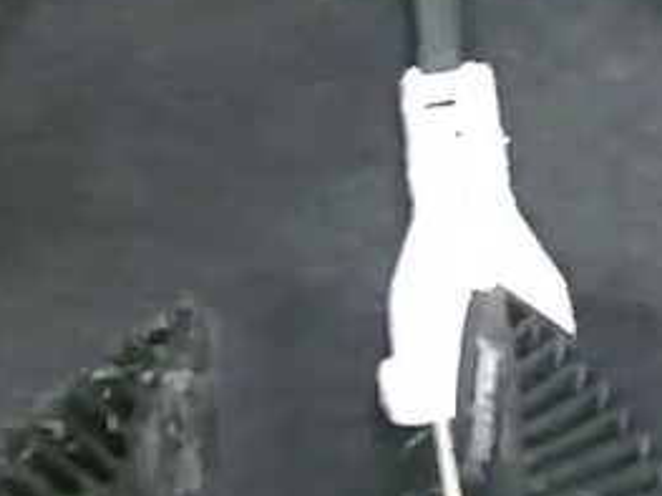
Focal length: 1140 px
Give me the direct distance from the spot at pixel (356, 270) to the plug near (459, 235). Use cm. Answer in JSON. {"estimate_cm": 1.3}
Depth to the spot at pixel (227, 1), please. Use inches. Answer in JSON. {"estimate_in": 4.7}
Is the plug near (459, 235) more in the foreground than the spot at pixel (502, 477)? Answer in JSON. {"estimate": false}
